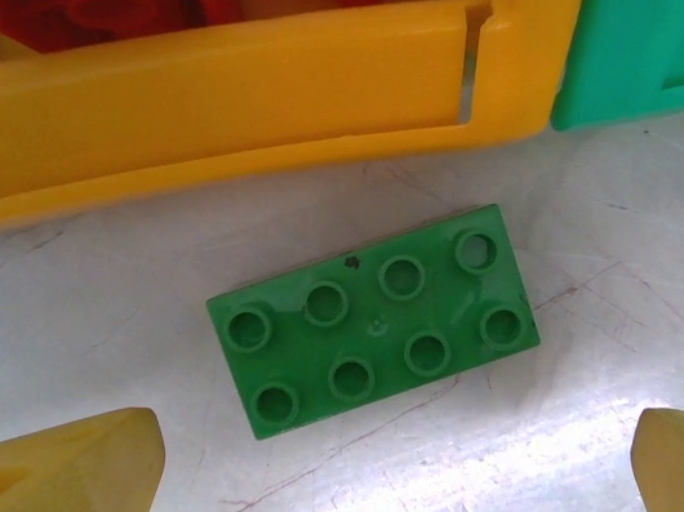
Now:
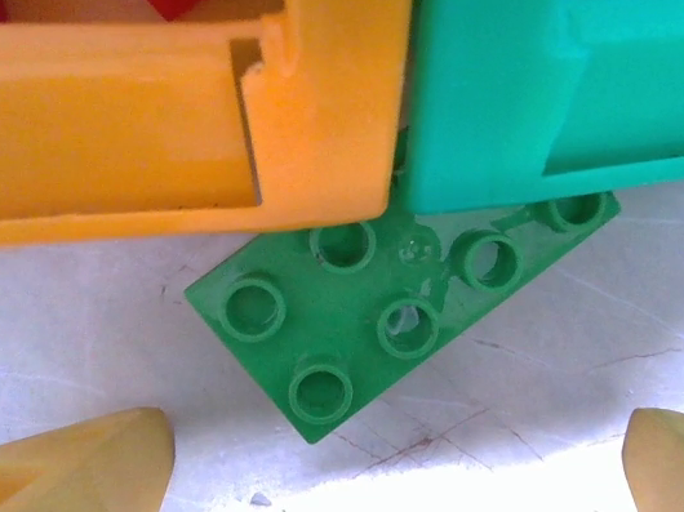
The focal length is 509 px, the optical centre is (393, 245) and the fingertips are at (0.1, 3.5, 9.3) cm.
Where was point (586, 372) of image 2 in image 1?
out of view
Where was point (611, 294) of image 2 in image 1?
out of view
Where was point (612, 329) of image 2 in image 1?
out of view
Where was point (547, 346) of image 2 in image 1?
[667, 207]
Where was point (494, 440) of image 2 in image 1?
[627, 288]
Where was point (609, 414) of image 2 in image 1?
out of view
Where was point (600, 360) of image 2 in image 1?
out of view
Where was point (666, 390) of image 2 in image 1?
out of view
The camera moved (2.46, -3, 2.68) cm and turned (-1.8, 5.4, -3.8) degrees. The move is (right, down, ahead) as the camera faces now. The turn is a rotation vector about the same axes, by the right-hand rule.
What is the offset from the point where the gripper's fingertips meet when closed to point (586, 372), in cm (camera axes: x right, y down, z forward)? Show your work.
Match in image 1: out of view, so can't triangulate
Estimated depth ≈ 10.5 cm
Right of the camera = (x − centre x) × depth ÷ focal length = (586 − 393) × 10.5 ÷ 509 = 4.0 cm
Down from the camera = (y − centre y) × depth ÷ focal length = (372 − 245) × 10.5 ÷ 509 = 2.6 cm
Offset = (right, down, depth) − fingertips = (4.0, 2.6, 10.5) − (0.1, 3.5, 9.3) = (3.9, -0.9, 1.2) cm
Between the fingers? maybe
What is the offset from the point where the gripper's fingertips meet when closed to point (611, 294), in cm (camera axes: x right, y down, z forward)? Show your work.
Match in image 1: out of view, so can't triangulate
Estimated depth ≈ 10.4 cm
Right of the camera = (x − centre x) × depth ÷ focal length = (611 − 393) × 10.4 ÷ 509 = 4.5 cm
Down from the camera = (y − centre y) × depth ÷ focal length = (294 − 245) × 10.4 ÷ 509 = 1.0 cm
Offset = (right, down, depth) − fingertips = (4.5, 1.0, 10.4) − (0.1, 3.5, 9.3) = (4.4, -2.5, 1.1) cm
Between the fingers? no
